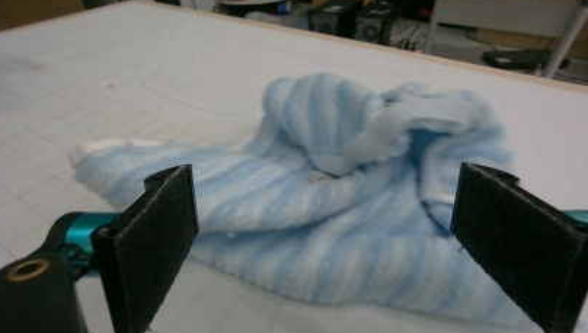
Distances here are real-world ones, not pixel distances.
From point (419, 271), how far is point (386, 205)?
1.49 inches

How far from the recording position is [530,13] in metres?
1.389

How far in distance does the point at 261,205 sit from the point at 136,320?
0.099 meters

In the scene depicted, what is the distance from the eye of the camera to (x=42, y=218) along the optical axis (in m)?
0.193

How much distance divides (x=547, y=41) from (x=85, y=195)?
224.7 cm

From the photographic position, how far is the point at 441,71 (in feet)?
1.177

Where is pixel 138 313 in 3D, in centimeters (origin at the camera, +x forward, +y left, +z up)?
(6.4, 3.2, -3.1)

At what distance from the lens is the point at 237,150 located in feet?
0.789

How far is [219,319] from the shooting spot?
15.0 cm

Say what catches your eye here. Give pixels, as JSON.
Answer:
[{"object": "towel", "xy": [332, 183]}]

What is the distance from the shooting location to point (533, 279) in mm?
69

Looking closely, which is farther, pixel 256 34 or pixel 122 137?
pixel 256 34

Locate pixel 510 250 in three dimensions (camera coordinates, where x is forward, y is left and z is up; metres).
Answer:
(0.076, -0.052, -0.020)

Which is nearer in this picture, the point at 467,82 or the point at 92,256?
the point at 92,256

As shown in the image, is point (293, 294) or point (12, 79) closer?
point (293, 294)

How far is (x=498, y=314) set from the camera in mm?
139

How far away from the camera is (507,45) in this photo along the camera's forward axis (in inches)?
73.35

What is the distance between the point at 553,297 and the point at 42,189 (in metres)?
0.270
